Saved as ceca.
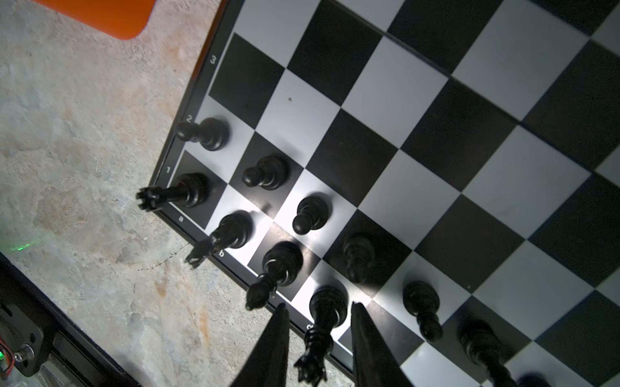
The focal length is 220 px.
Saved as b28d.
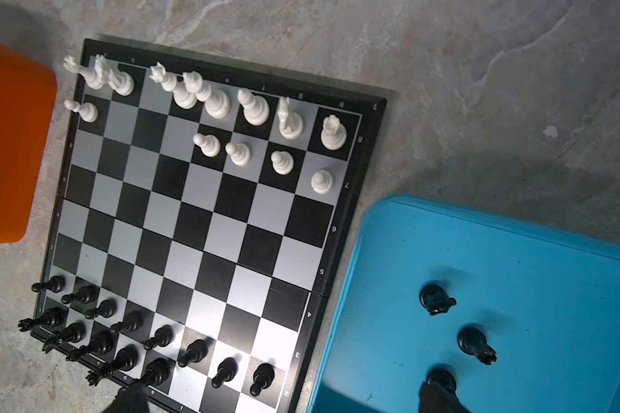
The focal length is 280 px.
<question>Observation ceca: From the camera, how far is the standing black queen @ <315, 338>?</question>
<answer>Looks like 0.088 m.</answer>
